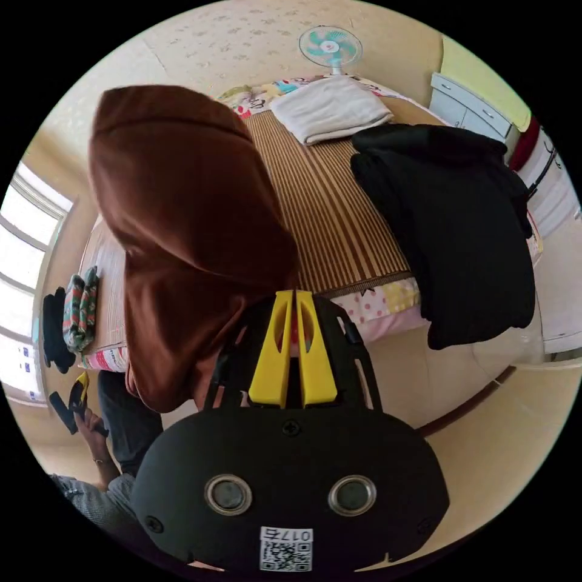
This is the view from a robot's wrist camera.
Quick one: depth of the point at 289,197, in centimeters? approximately 26.2cm
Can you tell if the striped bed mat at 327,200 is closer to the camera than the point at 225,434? no
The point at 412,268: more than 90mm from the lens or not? yes
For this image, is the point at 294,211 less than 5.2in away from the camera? no
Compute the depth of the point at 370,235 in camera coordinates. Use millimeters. approximately 218mm
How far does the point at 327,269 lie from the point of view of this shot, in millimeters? approximately 220mm
